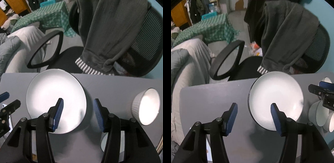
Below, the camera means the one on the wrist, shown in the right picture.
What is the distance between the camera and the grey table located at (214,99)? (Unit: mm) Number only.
219

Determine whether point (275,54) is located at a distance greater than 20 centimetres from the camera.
Yes

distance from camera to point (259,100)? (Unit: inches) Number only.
8.5

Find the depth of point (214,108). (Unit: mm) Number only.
210

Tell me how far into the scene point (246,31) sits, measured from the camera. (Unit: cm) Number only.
126.7

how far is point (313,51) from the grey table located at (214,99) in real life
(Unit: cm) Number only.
52.0

